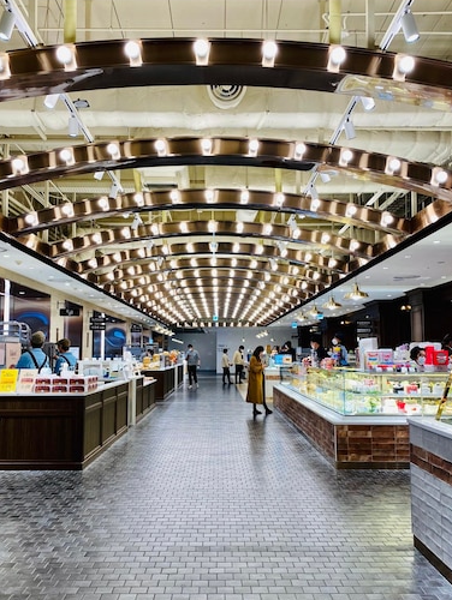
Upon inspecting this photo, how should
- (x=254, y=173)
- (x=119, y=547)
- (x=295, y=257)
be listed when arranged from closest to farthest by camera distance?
(x=119, y=547), (x=254, y=173), (x=295, y=257)

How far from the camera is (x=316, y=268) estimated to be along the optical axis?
1452 centimetres

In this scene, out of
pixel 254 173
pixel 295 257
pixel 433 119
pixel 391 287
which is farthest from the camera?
pixel 391 287

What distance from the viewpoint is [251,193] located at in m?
8.66

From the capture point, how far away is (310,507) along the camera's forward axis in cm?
514

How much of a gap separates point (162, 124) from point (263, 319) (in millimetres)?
26707

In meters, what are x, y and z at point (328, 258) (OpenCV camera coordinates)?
(2.57, -1.04, 13.16)

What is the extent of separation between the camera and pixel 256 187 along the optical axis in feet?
33.1

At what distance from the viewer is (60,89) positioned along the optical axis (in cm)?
477

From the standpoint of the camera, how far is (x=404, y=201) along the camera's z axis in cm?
1195

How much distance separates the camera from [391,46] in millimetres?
6502

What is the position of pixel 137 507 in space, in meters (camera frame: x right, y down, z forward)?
(-0.88, 2.07, 5.20)

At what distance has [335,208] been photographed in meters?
8.92

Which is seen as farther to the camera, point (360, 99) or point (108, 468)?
point (108, 468)

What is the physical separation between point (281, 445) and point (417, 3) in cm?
630

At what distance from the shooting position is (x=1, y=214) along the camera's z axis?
29.5 feet

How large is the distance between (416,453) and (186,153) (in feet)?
14.5

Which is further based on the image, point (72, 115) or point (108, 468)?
point (108, 468)

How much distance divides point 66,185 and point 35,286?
5.46 meters

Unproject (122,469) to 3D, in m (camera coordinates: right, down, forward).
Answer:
(-1.37, 2.23, 6.85)

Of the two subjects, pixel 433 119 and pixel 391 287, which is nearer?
pixel 433 119

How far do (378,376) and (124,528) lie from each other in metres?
4.03

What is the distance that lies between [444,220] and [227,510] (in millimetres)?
5137
